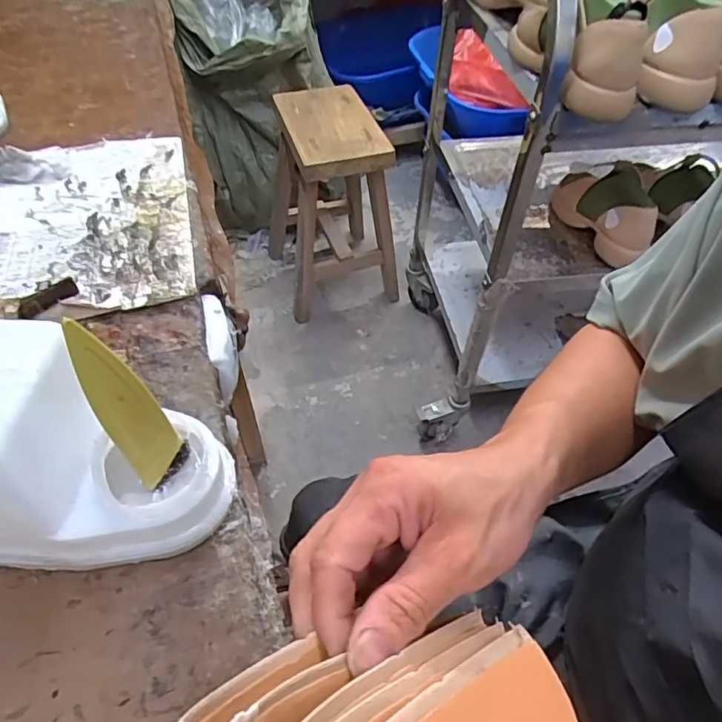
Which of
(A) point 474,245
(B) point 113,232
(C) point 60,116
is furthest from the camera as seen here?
(A) point 474,245

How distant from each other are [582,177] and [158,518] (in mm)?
913

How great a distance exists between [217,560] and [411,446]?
2.980 feet

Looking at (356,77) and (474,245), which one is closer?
(474,245)

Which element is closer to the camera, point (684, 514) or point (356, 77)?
point (684, 514)

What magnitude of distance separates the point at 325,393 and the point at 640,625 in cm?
100.0

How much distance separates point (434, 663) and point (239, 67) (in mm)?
1381

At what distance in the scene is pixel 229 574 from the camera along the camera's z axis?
13.33 inches

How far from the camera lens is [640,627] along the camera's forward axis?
0.317m

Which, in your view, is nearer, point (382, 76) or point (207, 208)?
point (207, 208)

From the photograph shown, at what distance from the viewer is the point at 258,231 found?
1.583 m

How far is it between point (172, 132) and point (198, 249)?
237 mm

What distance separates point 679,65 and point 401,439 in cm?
83.7

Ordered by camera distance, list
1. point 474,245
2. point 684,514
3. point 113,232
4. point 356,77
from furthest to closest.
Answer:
point 356,77
point 474,245
point 113,232
point 684,514

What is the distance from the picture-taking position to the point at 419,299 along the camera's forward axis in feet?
4.621

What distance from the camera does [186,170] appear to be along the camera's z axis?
0.625m

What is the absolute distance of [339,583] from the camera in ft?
0.684

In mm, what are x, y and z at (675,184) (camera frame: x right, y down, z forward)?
(546, -305, 945)

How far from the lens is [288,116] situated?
120.5 centimetres

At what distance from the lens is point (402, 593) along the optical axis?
0.685 ft

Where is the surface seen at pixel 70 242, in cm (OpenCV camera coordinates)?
(-28.4, -11.6, 53.2)

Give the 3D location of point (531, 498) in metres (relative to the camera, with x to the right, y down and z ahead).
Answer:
(0.075, 0.061, 0.240)

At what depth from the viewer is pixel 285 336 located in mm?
1385
